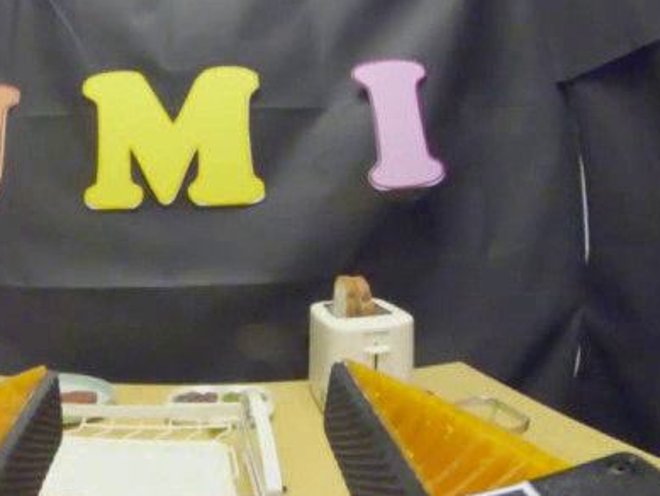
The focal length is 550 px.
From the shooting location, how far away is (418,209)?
1.113 m

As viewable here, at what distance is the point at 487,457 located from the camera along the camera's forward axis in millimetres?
102

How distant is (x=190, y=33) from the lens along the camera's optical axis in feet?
3.213

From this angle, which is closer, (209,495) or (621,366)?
(209,495)

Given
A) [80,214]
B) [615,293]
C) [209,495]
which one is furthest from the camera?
[615,293]

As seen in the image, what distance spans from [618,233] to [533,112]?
359 millimetres

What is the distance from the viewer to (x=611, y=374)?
1071mm

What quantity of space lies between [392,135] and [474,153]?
19.5 cm

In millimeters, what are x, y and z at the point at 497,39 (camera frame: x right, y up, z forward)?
(412, 518, 1136)

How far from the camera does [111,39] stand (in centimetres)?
93.7

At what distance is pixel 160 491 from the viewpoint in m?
0.481

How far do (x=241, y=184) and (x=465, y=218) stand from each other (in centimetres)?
47.8

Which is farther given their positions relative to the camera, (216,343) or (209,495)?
(216,343)

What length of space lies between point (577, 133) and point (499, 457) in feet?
3.991

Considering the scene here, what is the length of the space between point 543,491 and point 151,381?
1000mm

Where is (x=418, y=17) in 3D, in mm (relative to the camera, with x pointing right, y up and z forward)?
(219, 563, 1101)

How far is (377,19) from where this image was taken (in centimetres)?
108.3

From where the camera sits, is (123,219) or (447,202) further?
(447,202)

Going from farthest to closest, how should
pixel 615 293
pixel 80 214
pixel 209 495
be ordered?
pixel 615 293
pixel 80 214
pixel 209 495

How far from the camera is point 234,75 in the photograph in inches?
39.75

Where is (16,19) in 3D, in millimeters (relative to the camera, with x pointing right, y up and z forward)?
(-620, 520, 876)

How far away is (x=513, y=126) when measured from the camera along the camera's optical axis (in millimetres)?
1138

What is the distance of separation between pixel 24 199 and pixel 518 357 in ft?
3.604
